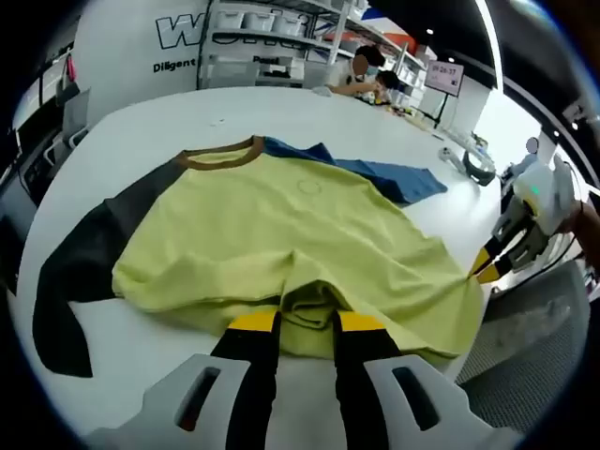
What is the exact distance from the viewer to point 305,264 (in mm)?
141

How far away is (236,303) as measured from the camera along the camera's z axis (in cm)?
12.3

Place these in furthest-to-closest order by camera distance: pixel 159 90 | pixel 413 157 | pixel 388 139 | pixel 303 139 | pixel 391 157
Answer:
pixel 159 90
pixel 388 139
pixel 413 157
pixel 391 157
pixel 303 139

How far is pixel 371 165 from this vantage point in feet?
1.161

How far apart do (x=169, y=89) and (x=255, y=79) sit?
3.781 ft

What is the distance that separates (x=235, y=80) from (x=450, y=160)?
6.136ft

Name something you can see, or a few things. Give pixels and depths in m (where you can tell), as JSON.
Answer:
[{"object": "black sleeve", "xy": [89, 253]}, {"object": "yellow-green shirt", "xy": [291, 225], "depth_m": 0.200}, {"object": "blue sleeve", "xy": [380, 173]}, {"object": "white table", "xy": [187, 117], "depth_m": 0.391}, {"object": "brown collar", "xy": [222, 156], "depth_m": 0.268}]

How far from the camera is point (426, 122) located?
1.531 metres

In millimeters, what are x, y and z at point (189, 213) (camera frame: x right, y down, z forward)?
(-120, -12, 183)

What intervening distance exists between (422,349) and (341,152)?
34.9cm

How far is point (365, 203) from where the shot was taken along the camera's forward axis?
255mm

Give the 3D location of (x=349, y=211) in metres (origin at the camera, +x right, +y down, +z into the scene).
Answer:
(0.054, -0.016, 0.236)

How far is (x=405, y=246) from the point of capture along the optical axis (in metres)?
0.216

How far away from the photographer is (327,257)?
0.600 ft

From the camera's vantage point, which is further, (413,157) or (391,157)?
(413,157)

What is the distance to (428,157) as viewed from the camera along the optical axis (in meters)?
0.533

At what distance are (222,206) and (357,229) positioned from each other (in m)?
0.150

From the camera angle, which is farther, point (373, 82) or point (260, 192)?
point (373, 82)
